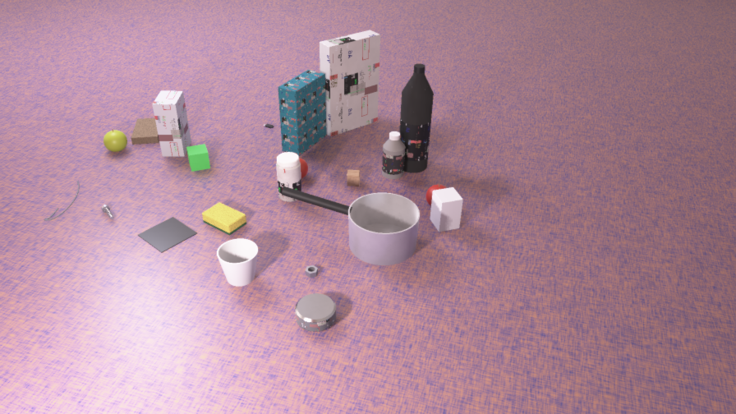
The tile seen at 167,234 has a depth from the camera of 1.5 meters.
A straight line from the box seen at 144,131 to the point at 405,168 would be 0.8 meters long.
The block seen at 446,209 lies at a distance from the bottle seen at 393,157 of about 0.3 meters.
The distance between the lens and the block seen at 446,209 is 1.5 meters.
